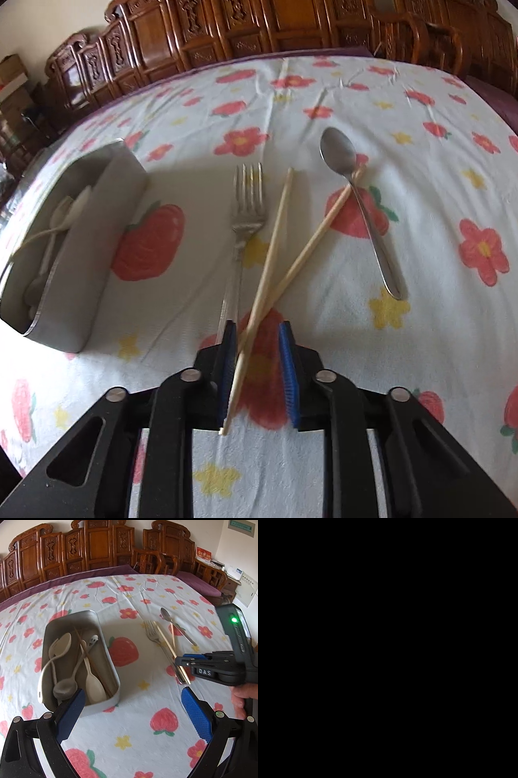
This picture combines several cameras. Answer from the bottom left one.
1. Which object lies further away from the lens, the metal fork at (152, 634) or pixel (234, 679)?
the metal fork at (152, 634)
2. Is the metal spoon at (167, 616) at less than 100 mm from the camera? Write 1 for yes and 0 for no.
0
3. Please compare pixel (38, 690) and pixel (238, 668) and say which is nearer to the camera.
pixel (238, 668)
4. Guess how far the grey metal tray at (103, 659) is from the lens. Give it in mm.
253 mm
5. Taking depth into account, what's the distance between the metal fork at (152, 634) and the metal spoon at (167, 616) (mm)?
82 mm
